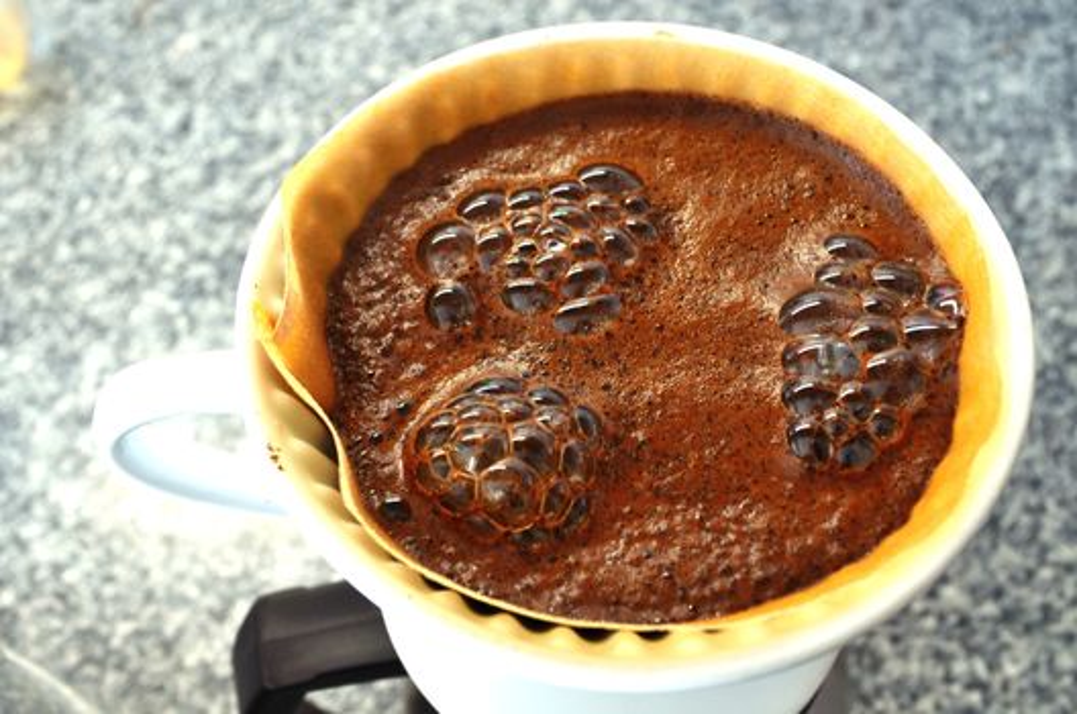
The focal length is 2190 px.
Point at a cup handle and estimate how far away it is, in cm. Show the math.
Position in the image: (168, 445)
Edge pixels: (117, 372), (280, 513)
Size in the image = sqrt((280 - 117)^2 + (513 - 372)^2) = 216 px
True size: about 3.6 cm
Depth = focal length * true size / size in the image = 2190 * 3.6 / 216 = 36.5 cm
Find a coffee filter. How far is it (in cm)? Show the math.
Position in the image: (619, 70)
Edge pixels: (276, 229), (1016, 364)
Size in the image = sqrt((1016 - 276)^2 + (364 - 229)^2) = 752 px
True size: about 12.4 cm
Depth = focal length * true size / size in the image = 2190 * 12.4 / 752 = 36.1 cm
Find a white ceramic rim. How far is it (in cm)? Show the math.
Position in the image: (751, 653)
Edge pixels: (360, 586), (1002, 237)
Size in the image = sqrt((1002 - 360)^2 + (586 - 237)^2) = 731 px
True size: about 10.7 cm
Depth = focal length * true size / size in the image = 2190 * 10.7 / 731 = 32.1 cm
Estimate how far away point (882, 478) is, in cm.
34.7
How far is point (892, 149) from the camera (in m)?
0.365
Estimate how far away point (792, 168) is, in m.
0.374
